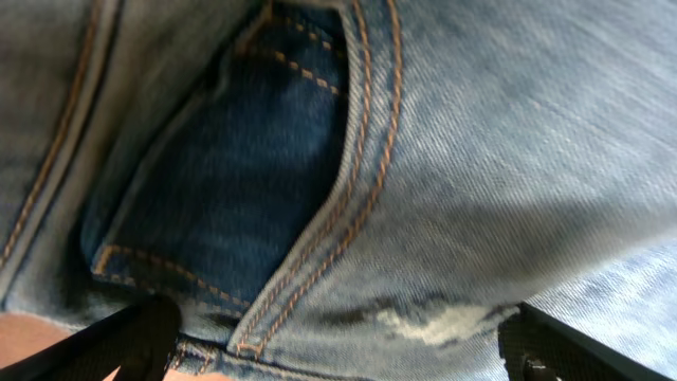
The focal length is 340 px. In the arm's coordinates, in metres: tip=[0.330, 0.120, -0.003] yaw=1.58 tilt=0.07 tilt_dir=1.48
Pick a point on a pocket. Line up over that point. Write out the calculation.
Pocket: at (224, 195)
Where the gripper would land: (336, 313)
Gap right in the image ~ -0.027 m
Gap up in the image ~ 0.034 m
Image right, in the arm's axes = (cos(yaw), sin(yaw)) = (cos(1.58), sin(1.58)) = (-0.009, 1.000)
Image up, in the arm's axes = (-sin(yaw), cos(yaw)) = (-1.000, -0.009)
Move = gap right * image right + gap up * image up = -0.027 * (-0.009, 1.000) + 0.034 * (-1.000, -0.009) = (-0.034, -0.027) m
Goal = tip + move = (0.330, 0.120) + (-0.034, -0.027) = (0.296, 0.093) m
Distance to move = sqrt((-0.034)**2 + (-0.027)**2) = 0.043 m
Lined up already (within 0.02 m)? 0.043 >= 0.02, so no
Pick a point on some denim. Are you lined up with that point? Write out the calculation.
Denim: at (494, 120)
Where the gripper would land: (336, 313)
Gap right in the image ~ 0.036 m
Gap up in the image ~ 0.052 m
Image right, in the arm's axes = (cos(yaw), sin(yaw)) = (cos(1.58), sin(1.58)) = (-0.009, 1.000)
Image up, in the arm's axes = (-sin(yaw), cos(yaw)) = (-1.000, -0.009)
Move = gap right * image right + gap up * image up = 0.036 * (-0.009, 1.000) + 0.052 * (-1.000, -0.009) = (-0.052, 0.036) m
Goal = tip + move = (0.330, 0.120) + (-0.052, 0.036) = (0.278, 0.156) m
Distance to move = sqrt((-0.052)**2 + 0.036**2) = 0.063 m
Lined up (within 0.02 m)? 0.063 >= 0.02, so no
